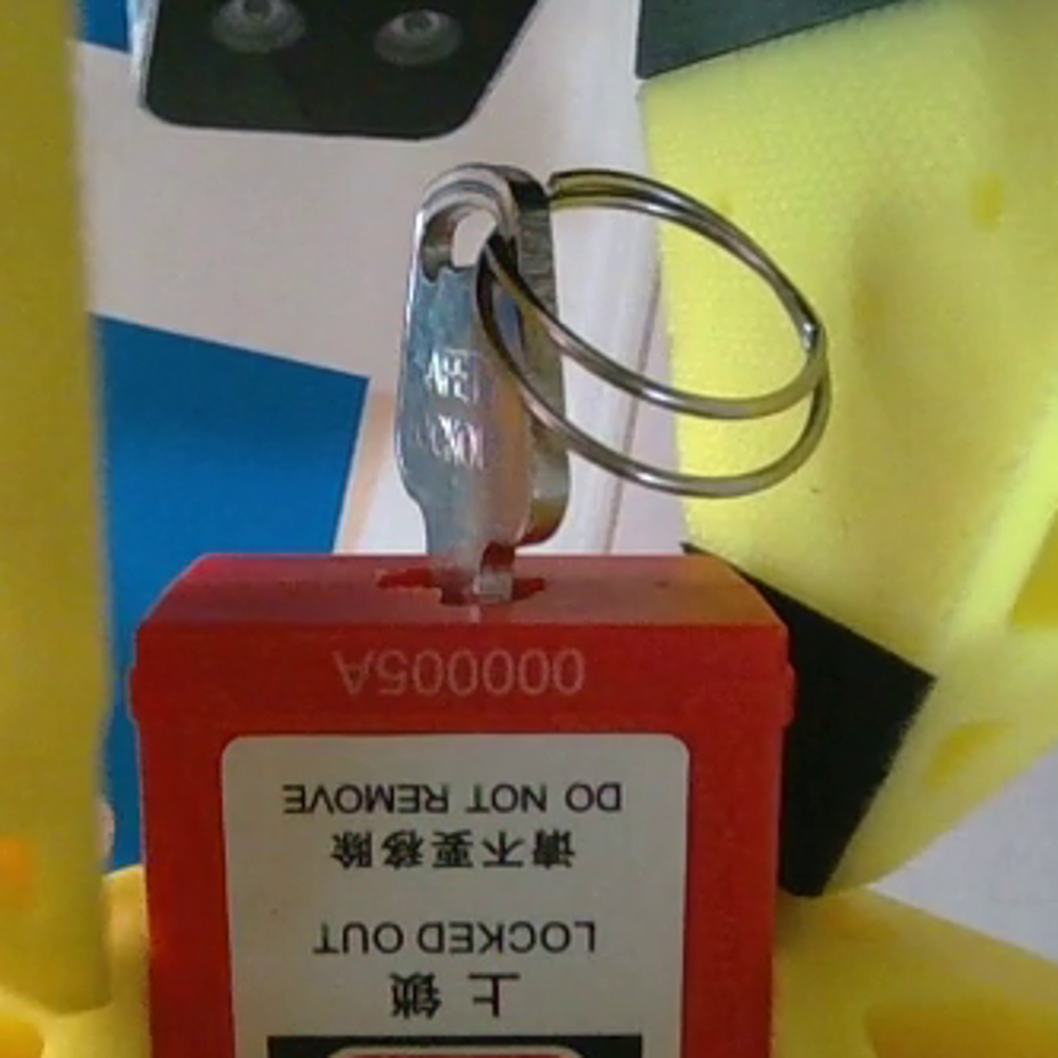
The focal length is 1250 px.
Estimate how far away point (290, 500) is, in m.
0.582
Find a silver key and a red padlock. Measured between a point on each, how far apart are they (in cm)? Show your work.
Silver key: pixel (484, 468), depth ~ 7.6 cm
Red padlock: pixel (462, 843), depth ~ 7.1 cm
Gap across the image ~ 2.1 cm
Depth gap = 7.6 - 7.1 = 0.5 cm
Straight-line distance = sqrt(gap across the image**2 + depth gap**2) = sqrt(2.1**2 + 0.5**2) = 2.2 cm
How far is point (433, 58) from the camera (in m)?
0.148
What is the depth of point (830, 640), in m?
0.082
